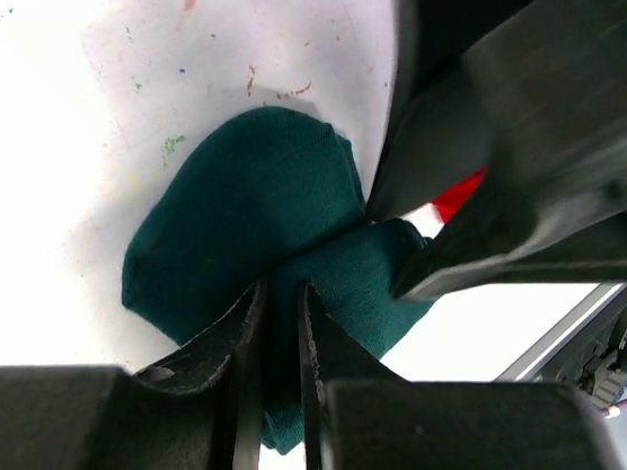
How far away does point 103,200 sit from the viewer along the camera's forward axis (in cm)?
12.2

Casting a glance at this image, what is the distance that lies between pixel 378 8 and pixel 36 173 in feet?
0.40

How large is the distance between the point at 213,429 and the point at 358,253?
0.10m

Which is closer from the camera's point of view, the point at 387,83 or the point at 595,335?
the point at 387,83

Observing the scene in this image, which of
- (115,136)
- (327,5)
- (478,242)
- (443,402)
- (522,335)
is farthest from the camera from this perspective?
(522,335)

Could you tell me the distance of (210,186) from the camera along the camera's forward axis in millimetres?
132

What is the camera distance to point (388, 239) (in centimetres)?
15.6

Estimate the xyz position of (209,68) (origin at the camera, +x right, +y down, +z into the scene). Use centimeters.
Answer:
(-3.0, -4.9, 12.8)

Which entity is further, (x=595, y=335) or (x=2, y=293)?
(x=595, y=335)

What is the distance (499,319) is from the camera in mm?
265

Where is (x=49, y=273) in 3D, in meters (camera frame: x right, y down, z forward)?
(-0.074, 0.011, 0.120)

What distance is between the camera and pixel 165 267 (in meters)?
0.13

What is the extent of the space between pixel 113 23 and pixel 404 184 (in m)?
0.10

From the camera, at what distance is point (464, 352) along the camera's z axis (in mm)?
254

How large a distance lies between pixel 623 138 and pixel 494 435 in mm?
30

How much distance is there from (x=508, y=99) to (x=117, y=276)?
118mm

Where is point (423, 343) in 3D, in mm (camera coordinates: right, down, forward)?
(57, 56, 229)

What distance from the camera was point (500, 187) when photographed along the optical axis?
8.0 cm

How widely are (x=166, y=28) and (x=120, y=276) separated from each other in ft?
0.24

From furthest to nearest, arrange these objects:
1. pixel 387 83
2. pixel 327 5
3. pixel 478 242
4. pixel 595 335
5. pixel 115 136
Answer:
pixel 595 335 → pixel 387 83 → pixel 327 5 → pixel 115 136 → pixel 478 242

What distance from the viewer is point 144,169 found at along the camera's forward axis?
126mm

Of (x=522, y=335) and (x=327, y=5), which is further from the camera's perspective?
(x=522, y=335)

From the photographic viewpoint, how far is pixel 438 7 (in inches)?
3.54
